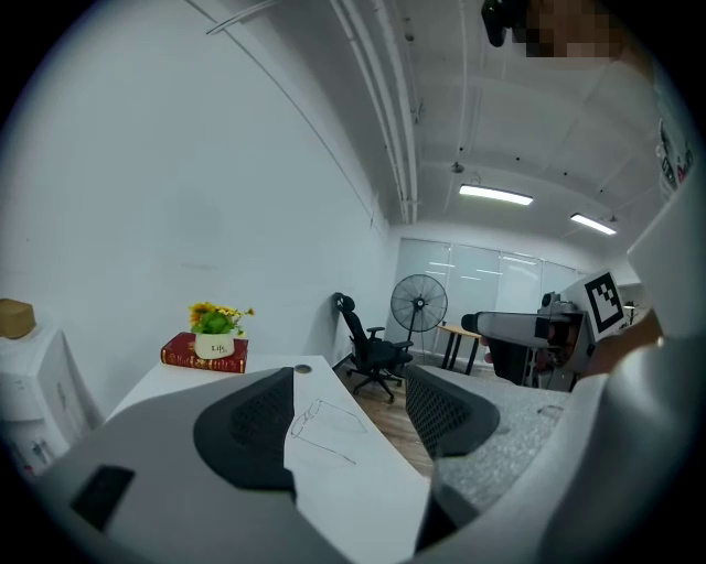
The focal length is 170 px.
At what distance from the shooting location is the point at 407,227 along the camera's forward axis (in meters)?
3.74

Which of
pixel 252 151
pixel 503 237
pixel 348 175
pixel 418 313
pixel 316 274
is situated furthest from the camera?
pixel 503 237

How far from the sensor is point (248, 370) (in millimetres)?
477

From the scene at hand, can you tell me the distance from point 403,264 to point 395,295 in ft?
5.07

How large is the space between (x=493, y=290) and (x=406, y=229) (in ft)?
7.79

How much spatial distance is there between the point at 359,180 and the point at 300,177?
1.13 meters

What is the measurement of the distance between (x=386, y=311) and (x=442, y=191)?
3130mm

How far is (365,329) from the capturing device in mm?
2950

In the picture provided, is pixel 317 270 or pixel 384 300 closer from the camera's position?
pixel 317 270

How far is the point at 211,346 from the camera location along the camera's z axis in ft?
1.31

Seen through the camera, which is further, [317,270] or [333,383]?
[317,270]

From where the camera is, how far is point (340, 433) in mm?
317

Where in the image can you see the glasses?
[300, 424]

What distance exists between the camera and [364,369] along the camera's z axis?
1.59 meters

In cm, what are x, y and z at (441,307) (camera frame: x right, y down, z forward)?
(123.3, 34.5, 217.8)

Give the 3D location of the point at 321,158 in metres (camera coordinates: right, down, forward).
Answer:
(-0.265, -1.023, 1.152)

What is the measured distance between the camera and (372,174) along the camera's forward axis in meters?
2.28

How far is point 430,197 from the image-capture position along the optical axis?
3607 millimetres
